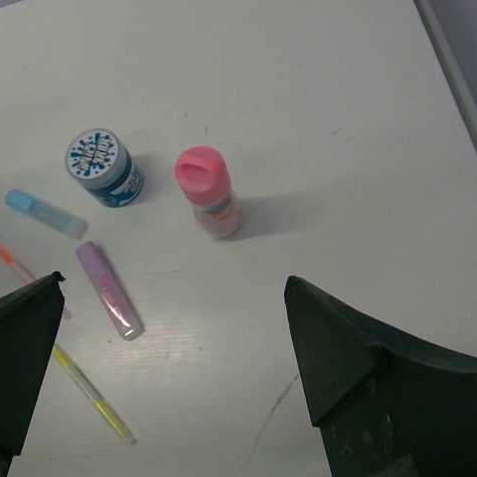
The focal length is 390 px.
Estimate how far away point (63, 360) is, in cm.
41.5
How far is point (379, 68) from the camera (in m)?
0.442
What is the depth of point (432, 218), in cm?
37.8
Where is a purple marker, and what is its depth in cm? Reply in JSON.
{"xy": [111, 293], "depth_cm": 41.3}
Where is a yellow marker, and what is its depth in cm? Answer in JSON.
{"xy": [106, 411], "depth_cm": 38.9}
